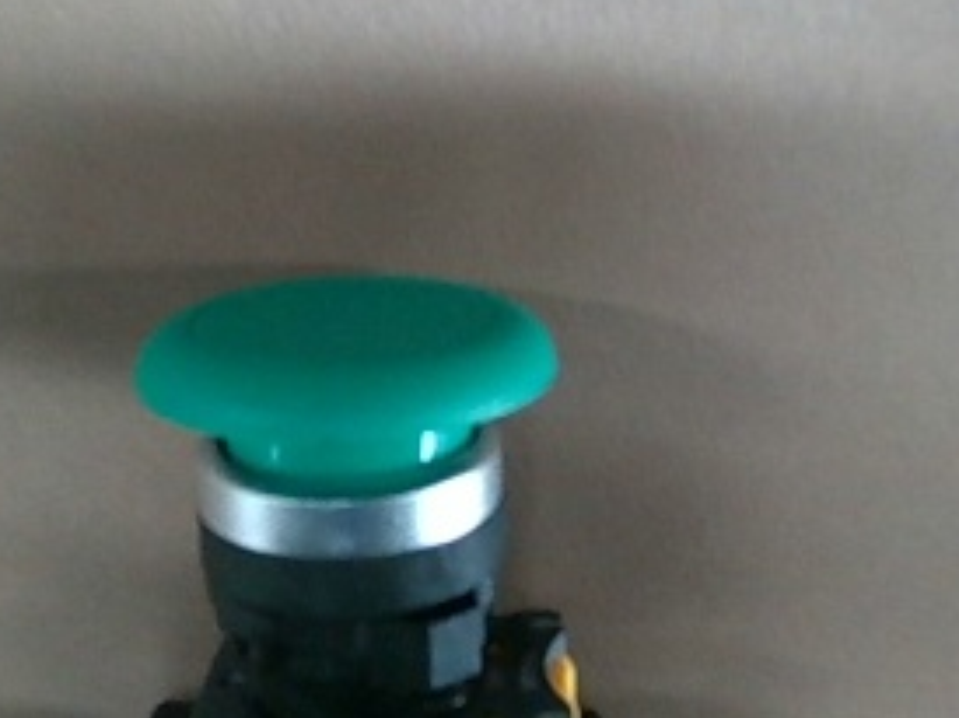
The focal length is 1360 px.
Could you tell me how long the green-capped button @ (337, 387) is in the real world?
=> 37 mm
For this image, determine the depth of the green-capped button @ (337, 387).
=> 116 mm
